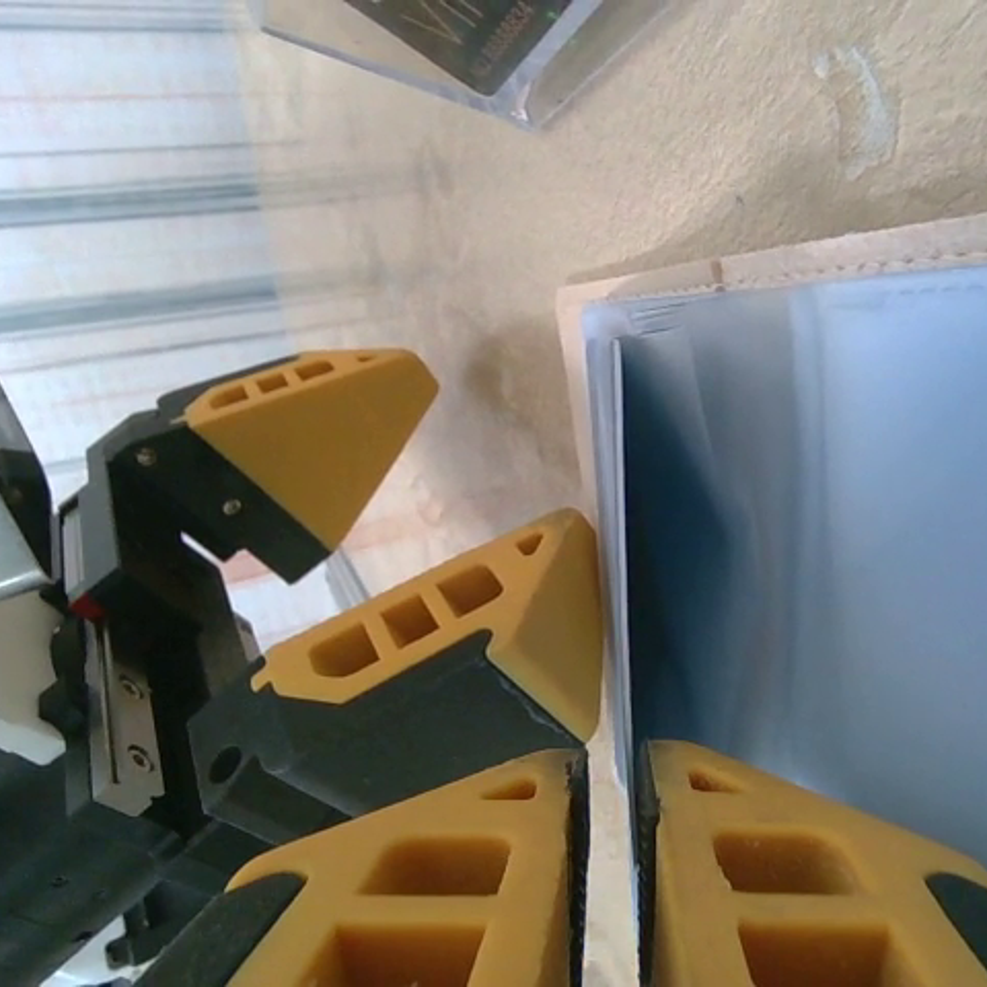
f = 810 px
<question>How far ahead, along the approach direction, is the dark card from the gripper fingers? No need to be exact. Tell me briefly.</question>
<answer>About 77 millimeters along the axis.</answer>
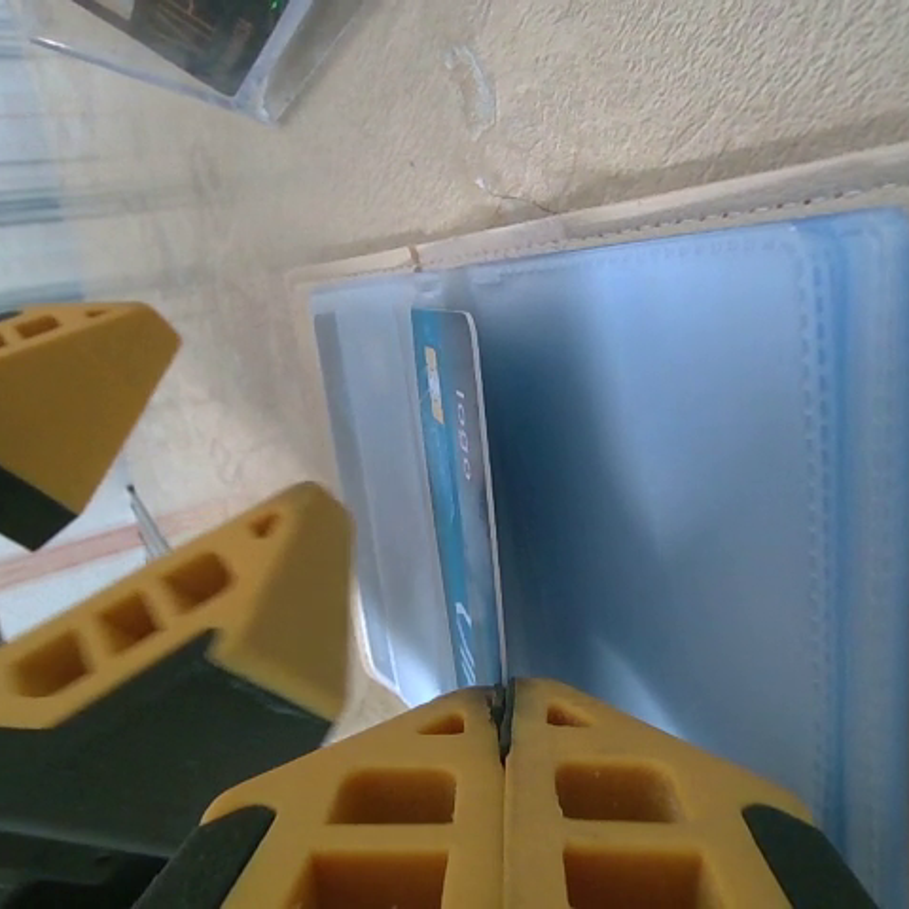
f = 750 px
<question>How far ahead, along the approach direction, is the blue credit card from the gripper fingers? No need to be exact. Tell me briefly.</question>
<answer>About 36 millimeters along the axis.</answer>
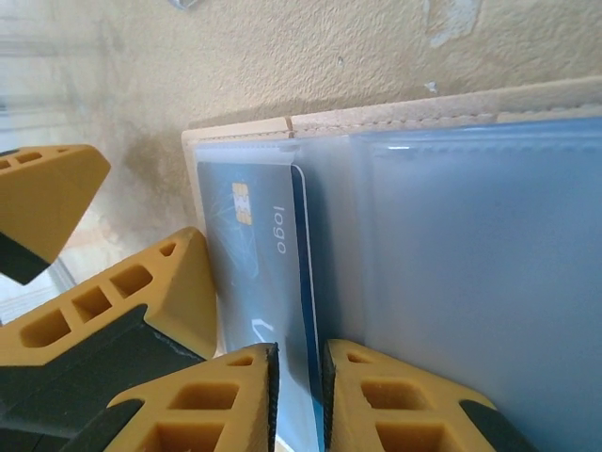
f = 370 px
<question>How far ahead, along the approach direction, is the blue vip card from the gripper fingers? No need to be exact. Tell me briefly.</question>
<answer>About 20 millimeters along the axis.</answer>
